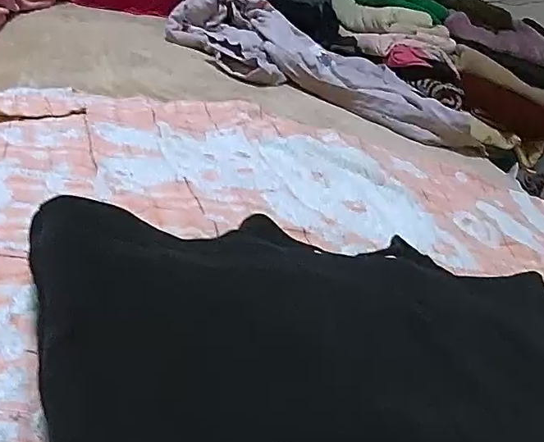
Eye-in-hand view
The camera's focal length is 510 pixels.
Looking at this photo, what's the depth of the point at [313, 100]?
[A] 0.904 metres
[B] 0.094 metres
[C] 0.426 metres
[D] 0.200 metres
[A]

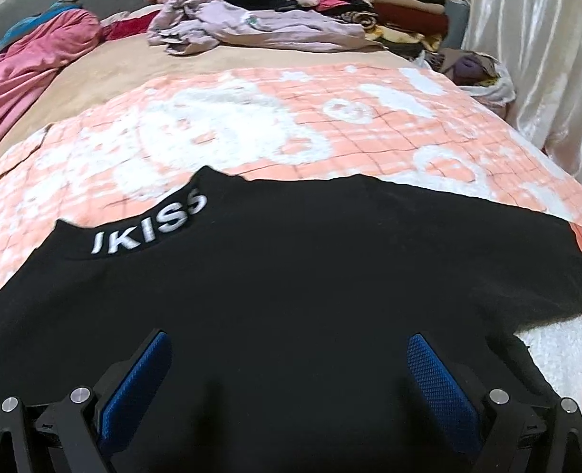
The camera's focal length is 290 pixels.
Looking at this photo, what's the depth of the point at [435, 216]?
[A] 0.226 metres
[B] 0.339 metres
[A]

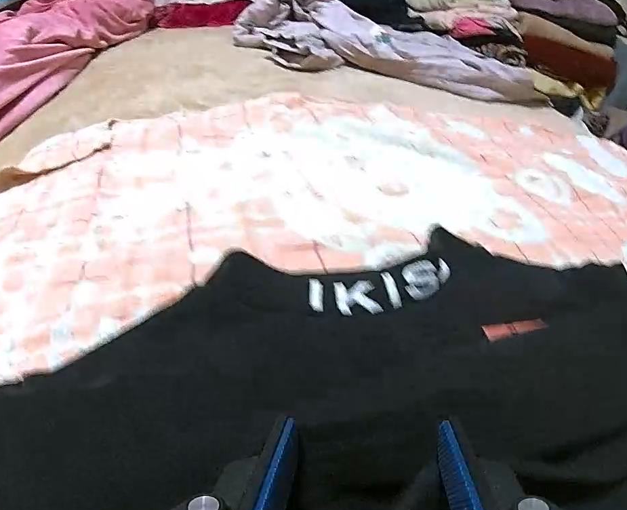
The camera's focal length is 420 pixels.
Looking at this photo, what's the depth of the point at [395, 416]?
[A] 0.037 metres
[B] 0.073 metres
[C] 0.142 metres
[C]

